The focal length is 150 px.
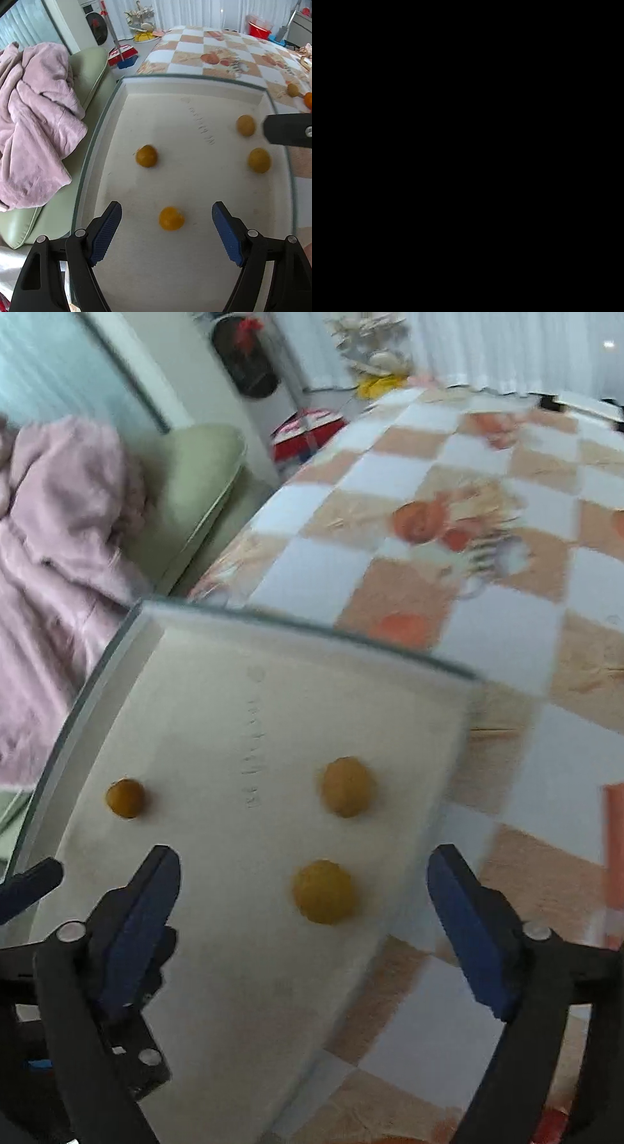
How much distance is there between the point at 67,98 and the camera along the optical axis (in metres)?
0.35

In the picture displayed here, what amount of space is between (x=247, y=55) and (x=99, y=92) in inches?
24.22

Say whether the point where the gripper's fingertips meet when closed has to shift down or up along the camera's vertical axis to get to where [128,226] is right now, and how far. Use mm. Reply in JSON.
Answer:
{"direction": "down", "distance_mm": 29}

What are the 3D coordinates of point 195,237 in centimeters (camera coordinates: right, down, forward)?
(3.6, 7.6, 12.0)

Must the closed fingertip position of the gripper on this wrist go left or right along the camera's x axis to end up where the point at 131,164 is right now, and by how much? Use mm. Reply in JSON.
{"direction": "left", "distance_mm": 36}

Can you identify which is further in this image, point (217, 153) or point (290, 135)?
point (217, 153)

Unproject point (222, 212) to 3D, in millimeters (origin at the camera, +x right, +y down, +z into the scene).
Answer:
(45, 38, 88)

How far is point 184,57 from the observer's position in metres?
0.26

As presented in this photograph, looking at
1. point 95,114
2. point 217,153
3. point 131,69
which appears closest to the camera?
point 217,153

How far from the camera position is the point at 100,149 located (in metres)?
0.16

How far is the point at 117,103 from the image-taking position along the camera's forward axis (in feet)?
0.60

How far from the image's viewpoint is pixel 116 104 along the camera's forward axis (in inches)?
7.23

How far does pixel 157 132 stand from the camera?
0.573ft

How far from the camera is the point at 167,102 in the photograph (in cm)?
19.5

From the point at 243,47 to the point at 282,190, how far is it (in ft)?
1.26

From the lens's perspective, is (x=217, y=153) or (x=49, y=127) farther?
(x=49, y=127)

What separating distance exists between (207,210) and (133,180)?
0.08 meters

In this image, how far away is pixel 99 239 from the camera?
7.0 cm

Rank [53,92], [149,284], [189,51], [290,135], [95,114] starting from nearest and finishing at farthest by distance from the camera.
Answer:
[290,135]
[149,284]
[189,51]
[53,92]
[95,114]

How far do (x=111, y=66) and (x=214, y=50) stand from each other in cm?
131.9

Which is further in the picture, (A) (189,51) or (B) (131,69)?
(B) (131,69)

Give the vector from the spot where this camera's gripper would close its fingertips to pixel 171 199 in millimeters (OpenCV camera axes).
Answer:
(5, 0, 11)

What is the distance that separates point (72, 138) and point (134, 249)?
382mm

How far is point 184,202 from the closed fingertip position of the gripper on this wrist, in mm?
20

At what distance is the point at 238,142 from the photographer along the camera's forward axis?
15.3cm

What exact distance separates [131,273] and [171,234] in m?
0.06

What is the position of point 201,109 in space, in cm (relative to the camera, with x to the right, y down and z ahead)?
(5.9, -6.2, 18.0)
